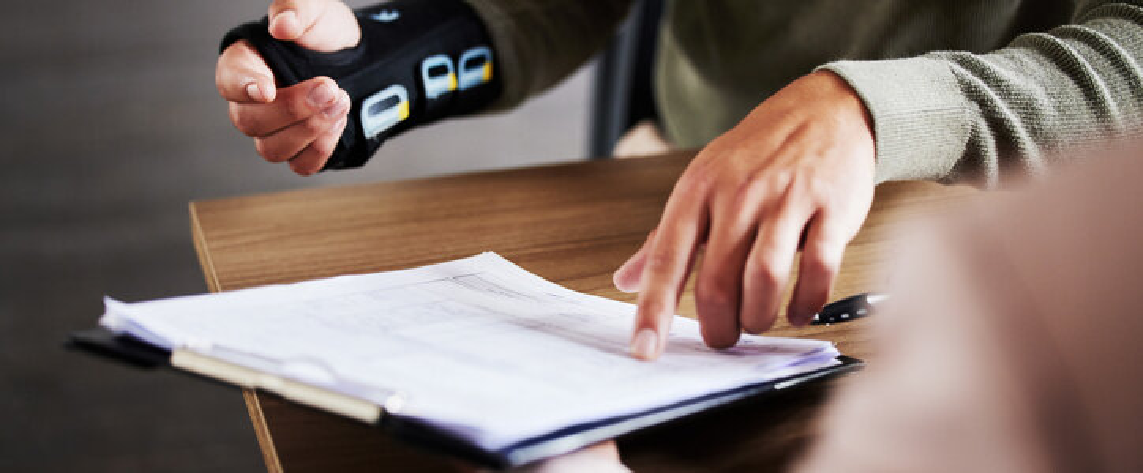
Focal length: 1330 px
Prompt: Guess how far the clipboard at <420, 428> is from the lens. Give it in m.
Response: approximately 0.533 metres

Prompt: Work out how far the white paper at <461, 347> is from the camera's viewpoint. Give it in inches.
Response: approximately 24.2 inches

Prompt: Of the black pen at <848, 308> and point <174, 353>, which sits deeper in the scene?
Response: the black pen at <848, 308>

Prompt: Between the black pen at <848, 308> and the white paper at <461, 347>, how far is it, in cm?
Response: approximately 25.2 centimetres

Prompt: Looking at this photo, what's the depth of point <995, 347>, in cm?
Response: approximately 39.2 centimetres

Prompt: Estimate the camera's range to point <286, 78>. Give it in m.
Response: approximately 0.879 metres

